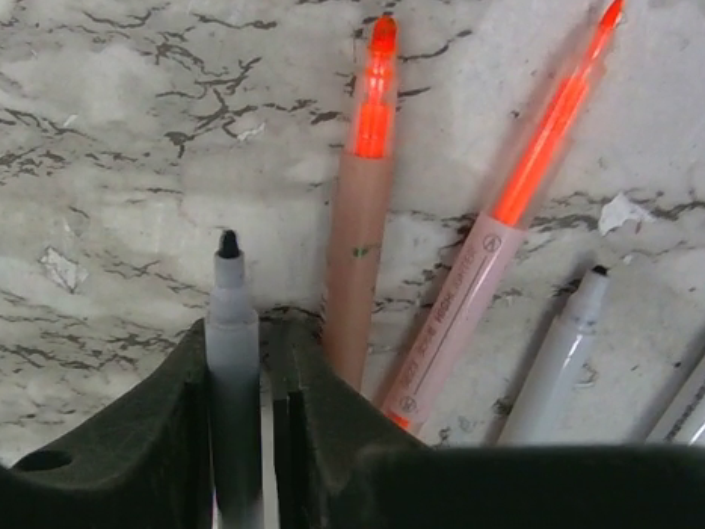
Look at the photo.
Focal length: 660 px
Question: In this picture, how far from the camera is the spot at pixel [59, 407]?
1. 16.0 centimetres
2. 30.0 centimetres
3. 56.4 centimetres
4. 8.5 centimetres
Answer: 1. 16.0 centimetres

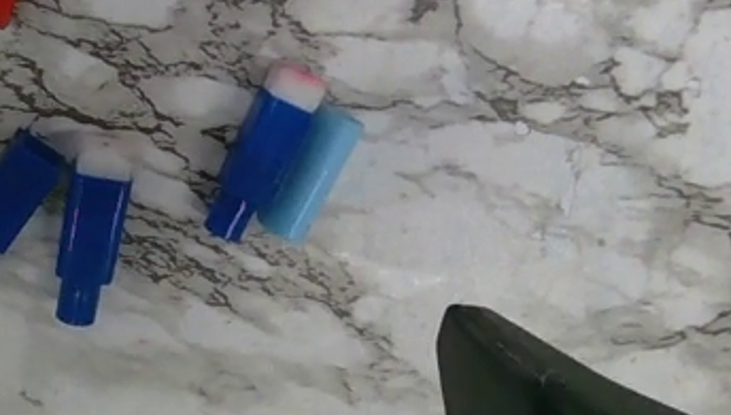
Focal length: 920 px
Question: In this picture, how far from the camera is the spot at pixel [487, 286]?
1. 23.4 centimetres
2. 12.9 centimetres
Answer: 1. 23.4 centimetres

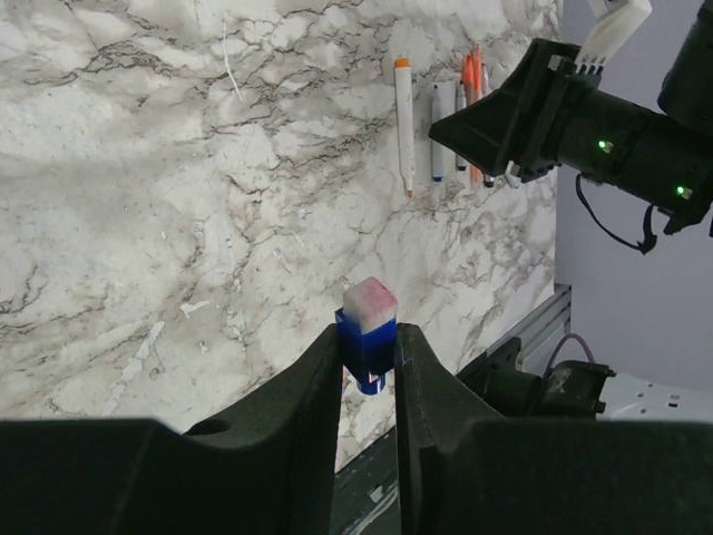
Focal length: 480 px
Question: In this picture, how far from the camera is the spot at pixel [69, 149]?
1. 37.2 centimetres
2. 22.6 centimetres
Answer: 2. 22.6 centimetres

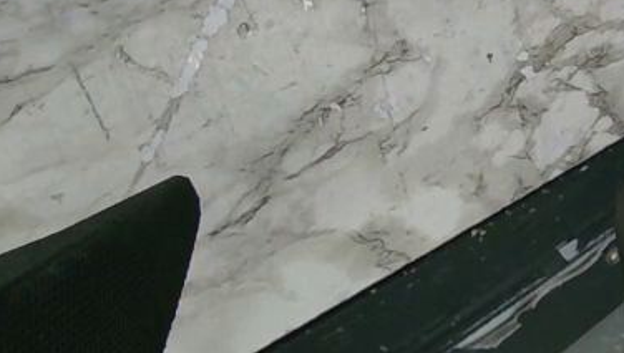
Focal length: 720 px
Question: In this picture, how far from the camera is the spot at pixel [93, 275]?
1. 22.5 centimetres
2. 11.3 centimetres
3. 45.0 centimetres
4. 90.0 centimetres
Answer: 2. 11.3 centimetres

